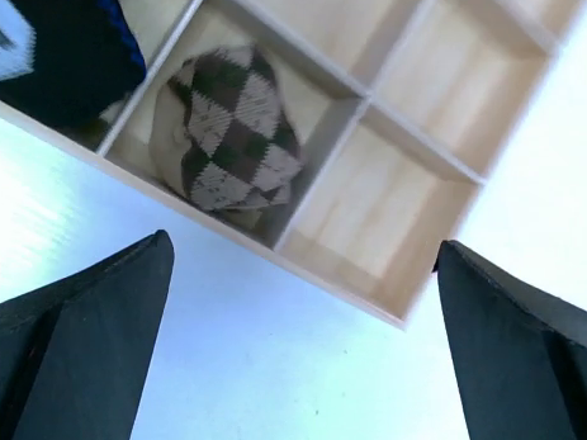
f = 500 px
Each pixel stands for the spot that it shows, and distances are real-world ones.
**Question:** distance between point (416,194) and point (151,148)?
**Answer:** Looks like 19.3 cm.

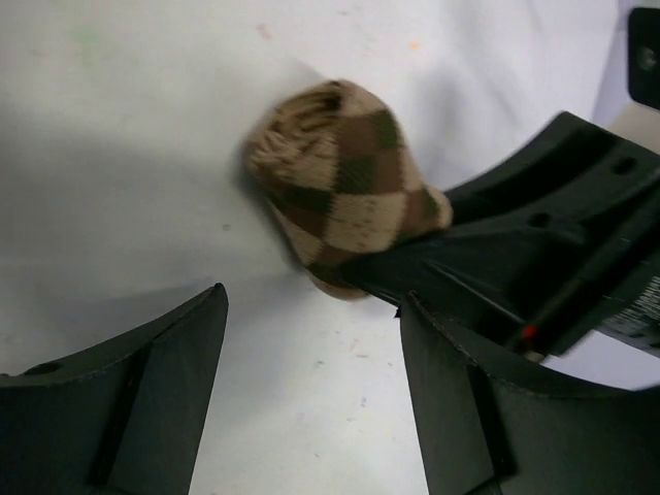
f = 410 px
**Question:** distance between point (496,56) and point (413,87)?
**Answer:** Looks like 12.2 cm.

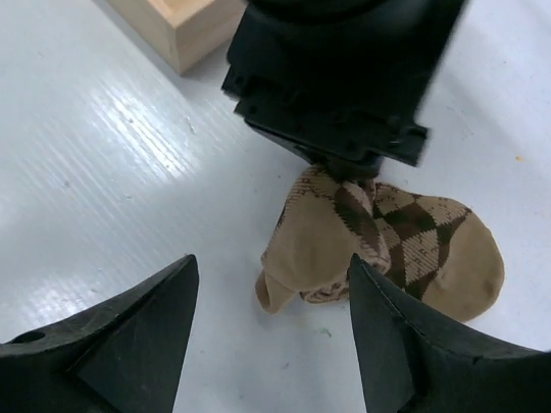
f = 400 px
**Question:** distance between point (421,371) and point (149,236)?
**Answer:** Looks like 19.1 cm.

